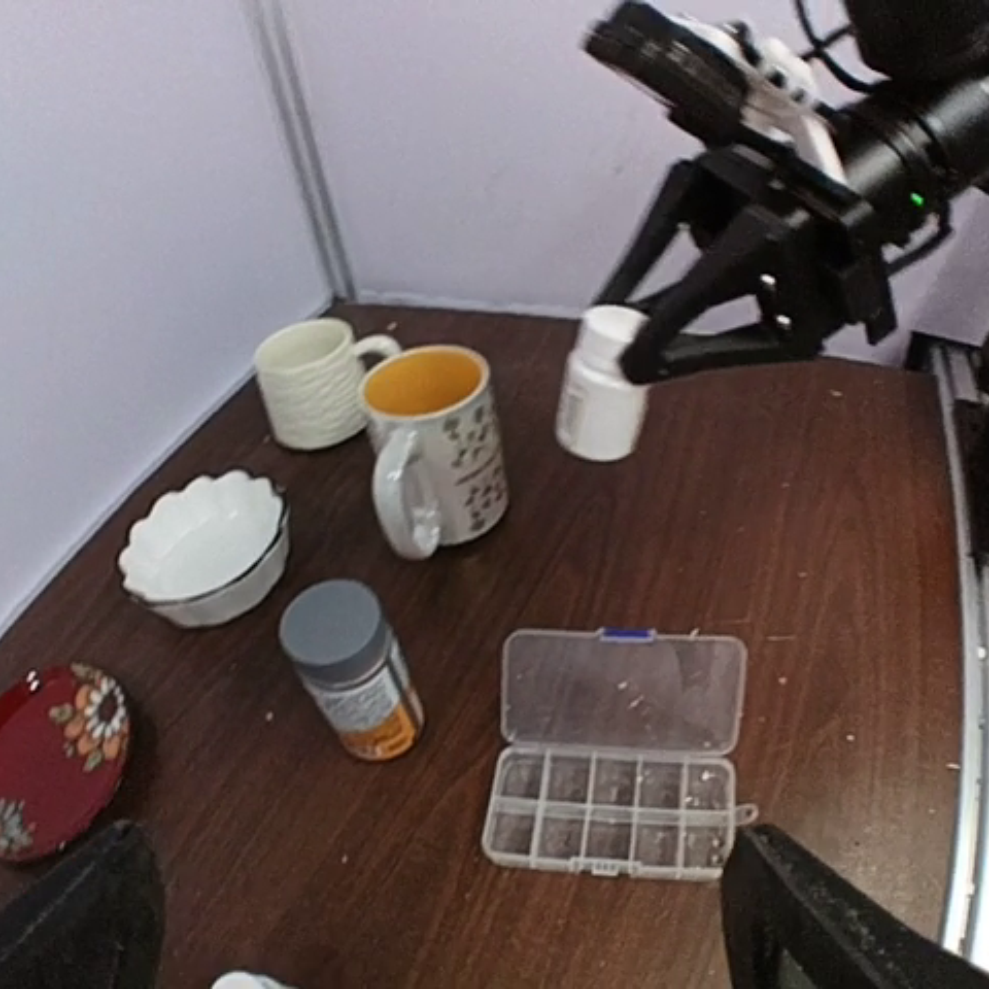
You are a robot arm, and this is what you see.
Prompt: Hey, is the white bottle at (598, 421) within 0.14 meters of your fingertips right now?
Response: no

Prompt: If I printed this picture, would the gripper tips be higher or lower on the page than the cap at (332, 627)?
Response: lower

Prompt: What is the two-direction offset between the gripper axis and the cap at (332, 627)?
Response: 0.054 meters to the left and 0.097 meters down

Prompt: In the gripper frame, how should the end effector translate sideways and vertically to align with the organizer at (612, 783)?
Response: 0.089 meters to the right and 0.182 meters down

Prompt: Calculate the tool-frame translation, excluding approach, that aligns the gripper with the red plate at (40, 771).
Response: 0.280 meters to the left and 0.243 meters down

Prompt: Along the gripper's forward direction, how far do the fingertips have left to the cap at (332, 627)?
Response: 0.213 meters

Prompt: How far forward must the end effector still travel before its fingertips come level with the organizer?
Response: 0.190 meters

